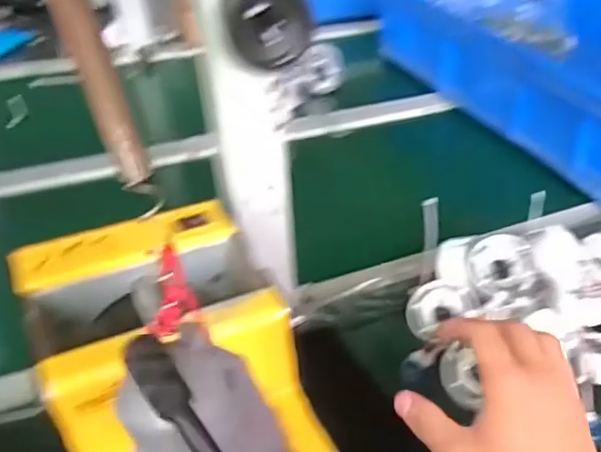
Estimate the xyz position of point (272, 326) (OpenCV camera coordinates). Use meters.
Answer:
(-0.014, 0.057, 0.344)

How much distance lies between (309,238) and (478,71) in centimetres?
35.2

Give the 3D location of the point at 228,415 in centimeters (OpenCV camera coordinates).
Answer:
(-2.0, 5.5, 17.6)

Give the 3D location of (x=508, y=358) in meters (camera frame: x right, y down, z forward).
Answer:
(0.119, 0.076, 0.331)

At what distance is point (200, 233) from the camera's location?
16.16 inches

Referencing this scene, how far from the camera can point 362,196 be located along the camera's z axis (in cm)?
78.5

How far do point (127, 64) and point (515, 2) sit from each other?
62.2cm

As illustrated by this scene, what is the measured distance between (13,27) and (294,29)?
3.071 ft

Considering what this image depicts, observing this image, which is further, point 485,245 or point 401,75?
point 401,75

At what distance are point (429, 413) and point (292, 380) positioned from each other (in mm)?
82

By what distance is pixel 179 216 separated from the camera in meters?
0.413

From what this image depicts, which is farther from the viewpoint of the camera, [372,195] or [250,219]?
[372,195]

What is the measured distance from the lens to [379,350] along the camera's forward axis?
1.618ft

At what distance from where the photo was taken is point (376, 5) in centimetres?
110.2

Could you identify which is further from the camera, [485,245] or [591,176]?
[591,176]

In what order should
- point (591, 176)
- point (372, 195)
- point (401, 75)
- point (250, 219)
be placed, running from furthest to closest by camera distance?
point (401, 75)
point (372, 195)
point (591, 176)
point (250, 219)

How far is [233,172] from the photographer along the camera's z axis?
45.2 centimetres

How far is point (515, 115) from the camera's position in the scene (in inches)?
31.24

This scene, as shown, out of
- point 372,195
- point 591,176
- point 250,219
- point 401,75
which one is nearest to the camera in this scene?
point 250,219

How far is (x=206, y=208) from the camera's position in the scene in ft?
1.385

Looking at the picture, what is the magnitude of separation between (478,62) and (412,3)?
251mm

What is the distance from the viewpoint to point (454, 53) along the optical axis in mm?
884

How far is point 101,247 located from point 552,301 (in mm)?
349
